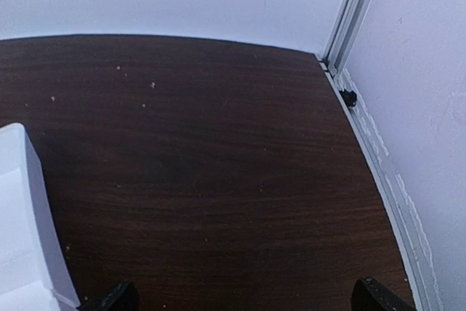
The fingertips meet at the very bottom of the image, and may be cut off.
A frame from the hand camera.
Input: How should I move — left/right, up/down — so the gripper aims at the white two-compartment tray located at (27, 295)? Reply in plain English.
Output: The sideways and vertical offset from the gripper's axis to the white two-compartment tray is 0.136 m to the left and 0.044 m down.
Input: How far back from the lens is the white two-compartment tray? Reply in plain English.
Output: In this image, the depth of the white two-compartment tray is roughly 0.120 m.
